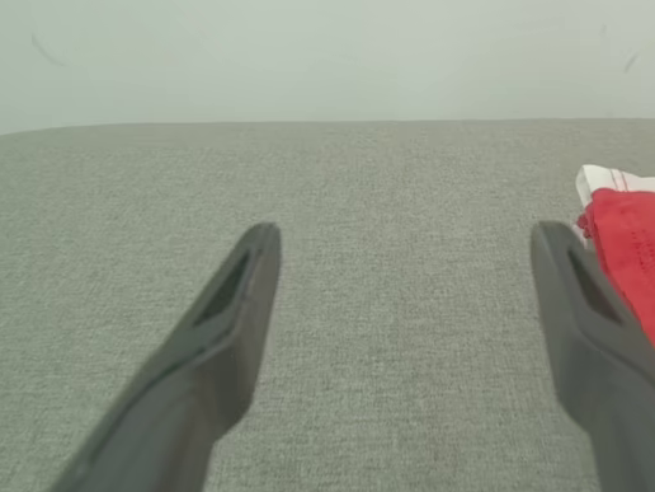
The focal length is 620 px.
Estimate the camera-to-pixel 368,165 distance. Roughly 38.9 cm from the viewpoint.
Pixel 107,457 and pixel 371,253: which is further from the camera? That's pixel 371,253.
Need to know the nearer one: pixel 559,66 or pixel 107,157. Pixel 107,157 is in front.
